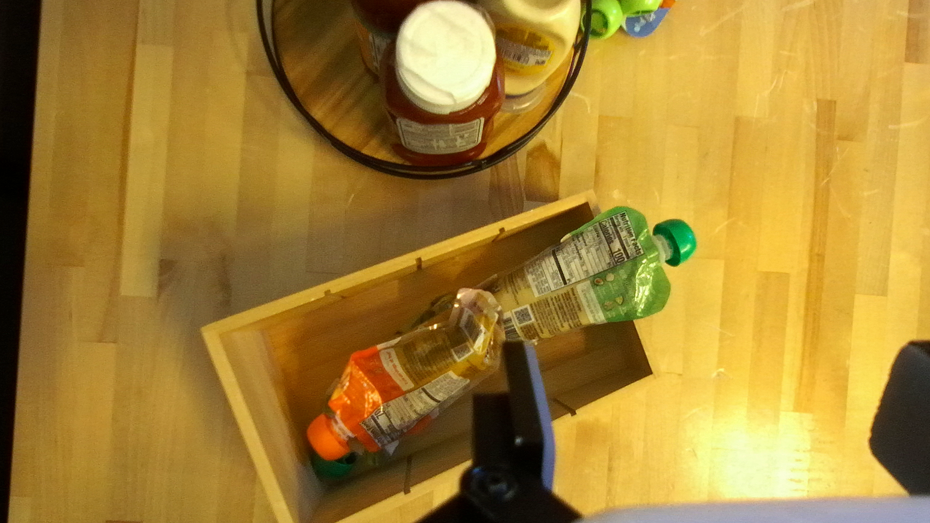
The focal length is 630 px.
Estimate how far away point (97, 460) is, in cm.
49.2
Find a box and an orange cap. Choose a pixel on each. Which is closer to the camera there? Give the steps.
Box: pixel (280, 346), depth ≈ 48.5 cm
Orange cap: pixel (329, 445), depth ≈ 42.8 cm
Depths: 42.8 < 48.5
Answer: orange cap
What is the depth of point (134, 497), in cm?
49.3
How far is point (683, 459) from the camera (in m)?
0.518
